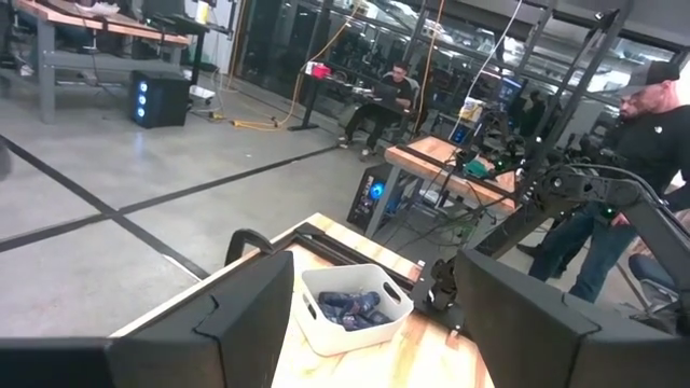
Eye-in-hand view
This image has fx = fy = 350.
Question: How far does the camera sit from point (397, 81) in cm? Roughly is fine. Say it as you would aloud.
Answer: four hundred forty-eight centimetres

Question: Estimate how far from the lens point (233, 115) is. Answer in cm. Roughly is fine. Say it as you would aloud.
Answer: four hundred fifty-nine centimetres

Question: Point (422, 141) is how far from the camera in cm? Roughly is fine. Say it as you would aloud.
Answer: two hundred fifty-nine centimetres

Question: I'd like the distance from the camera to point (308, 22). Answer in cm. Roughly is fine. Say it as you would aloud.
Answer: four hundred eighty-seven centimetres

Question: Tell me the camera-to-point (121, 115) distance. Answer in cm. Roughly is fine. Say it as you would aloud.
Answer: three hundred forty-eight centimetres

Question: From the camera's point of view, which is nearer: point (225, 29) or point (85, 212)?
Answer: point (85, 212)

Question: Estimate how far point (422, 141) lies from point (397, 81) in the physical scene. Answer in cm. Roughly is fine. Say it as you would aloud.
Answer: two hundred eighteen centimetres

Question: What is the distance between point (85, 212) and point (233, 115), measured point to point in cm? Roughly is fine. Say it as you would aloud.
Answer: two hundred eighty-one centimetres

